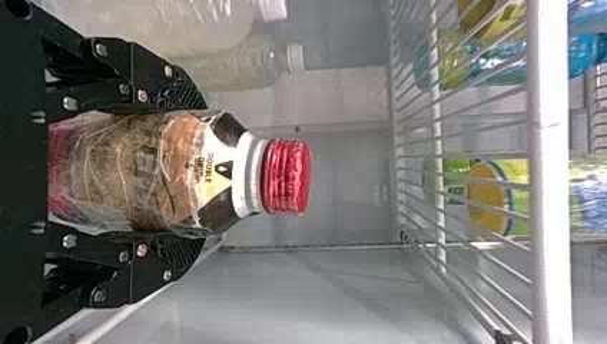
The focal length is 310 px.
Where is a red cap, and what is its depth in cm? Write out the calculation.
Location: (288, 177)
Endpoints: (284, 139), (284, 212)
Span in pixels = 212 - 139 = 73 px
Actual span ≈ 3.5 cm
Depth = focal length * actual span / span in pixels = 310 * 3.5 / 73 = 14.9 cm
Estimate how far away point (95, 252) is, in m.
0.110
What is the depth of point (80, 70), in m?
0.115
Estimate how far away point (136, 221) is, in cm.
14.9
